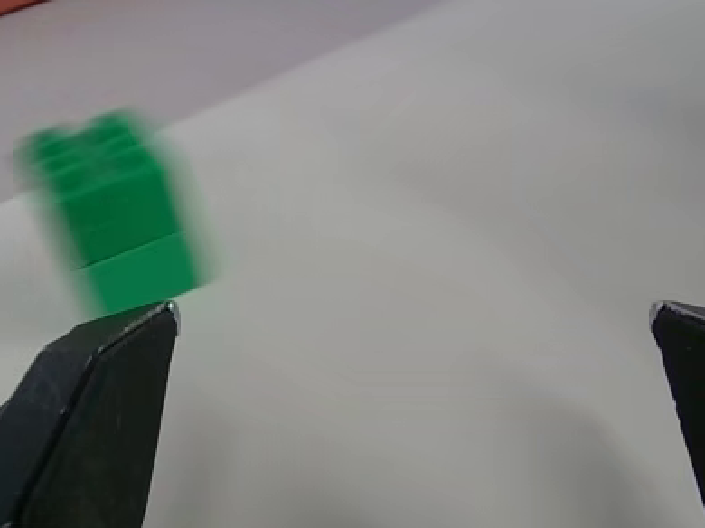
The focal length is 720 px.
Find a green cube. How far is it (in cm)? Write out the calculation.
Position in the image: (118, 212)
Endpoints: (58, 230), (174, 189)
Apparent size = √((174 - 58)² + (230 - 189)²) = 123 px
Actual size ≈ 2.9 cm
Depth = focal length · actual size / apparent size = 720 · 2.9 / 123 = 17.0 cm
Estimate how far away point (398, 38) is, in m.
0.310
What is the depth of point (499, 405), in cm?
14.3
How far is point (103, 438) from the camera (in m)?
0.074
